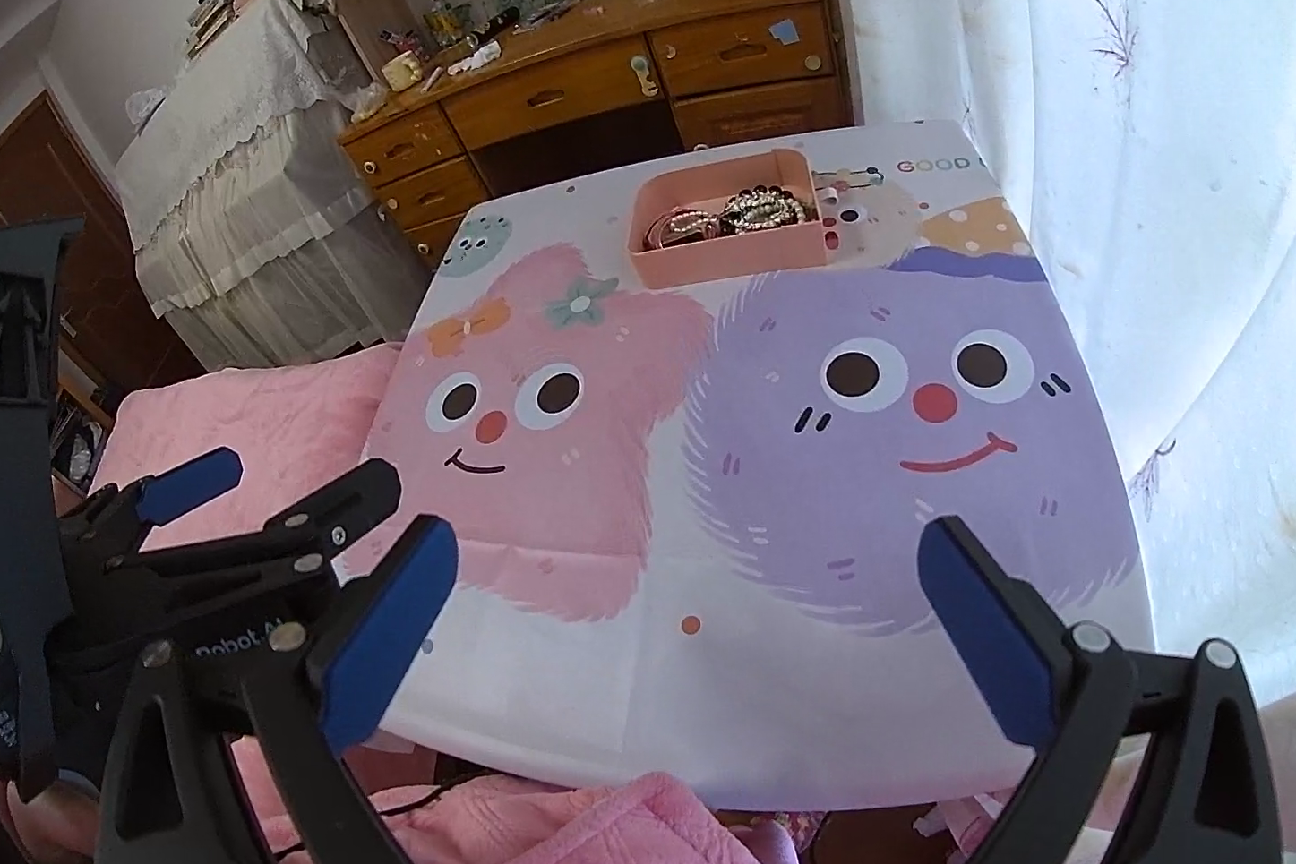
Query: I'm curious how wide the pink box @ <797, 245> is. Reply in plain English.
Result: For the pink box @ <797, 245>, the width is 18.4 cm.
